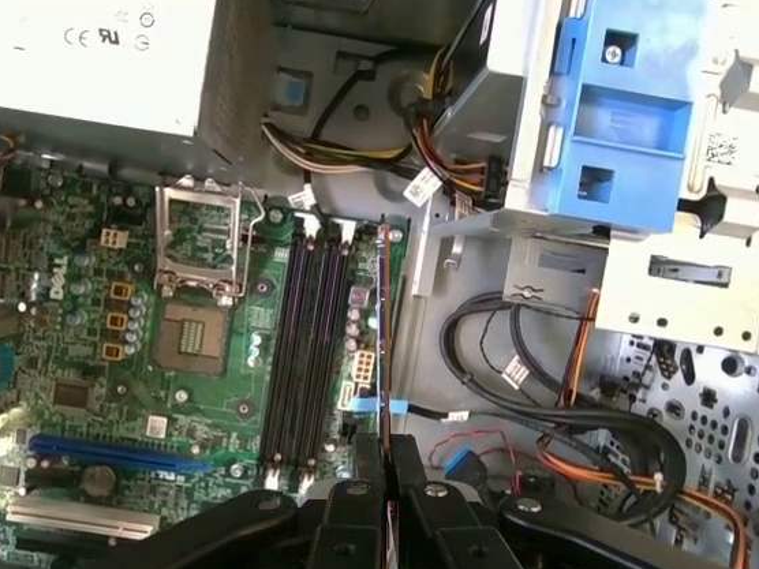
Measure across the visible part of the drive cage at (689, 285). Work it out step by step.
Actual size: about 3.9 cm
Endpoints: (680, 340), (699, 227)
Size in the image = sqrt((699 - 680)^2 + (340 - 227)^2) = 115 px
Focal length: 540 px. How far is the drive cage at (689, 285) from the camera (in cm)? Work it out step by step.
Depth = focal length * actual size / size in the image = 540 * 3.9 / 115 = 18.3 cm
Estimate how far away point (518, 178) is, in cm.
17.5
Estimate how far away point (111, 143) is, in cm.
23.0
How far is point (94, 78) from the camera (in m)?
0.177
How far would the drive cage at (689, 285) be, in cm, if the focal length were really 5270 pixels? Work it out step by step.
Depth = focal length * actual size / size in the image = 5270 * 3.9 / 115 = 178.7 cm
